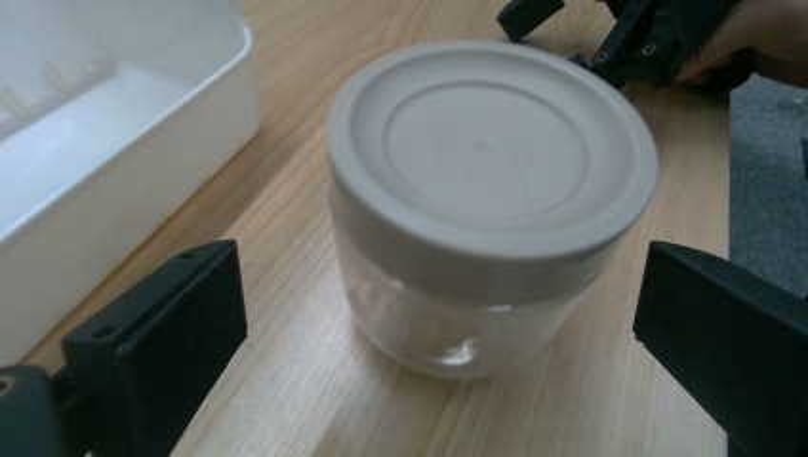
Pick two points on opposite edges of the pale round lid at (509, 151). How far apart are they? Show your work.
Actual span ≈ 7.6 cm
Edge pixels: (328, 137), (656, 164)
Span in pixels = √((656 - 328)² + (164 - 137)²) = 329 px
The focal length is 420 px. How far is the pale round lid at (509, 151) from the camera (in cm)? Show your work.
Distance = focal length × actual span / span in pixels = 420 × 7.6 / 329 = 9.7 cm
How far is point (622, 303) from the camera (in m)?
0.17
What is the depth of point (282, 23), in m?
0.30
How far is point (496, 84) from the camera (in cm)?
11.9
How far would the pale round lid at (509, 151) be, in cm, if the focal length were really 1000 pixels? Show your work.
Distance = focal length × actual span / span in pixels = 1000 × 7.6 / 329 = 23.1 cm
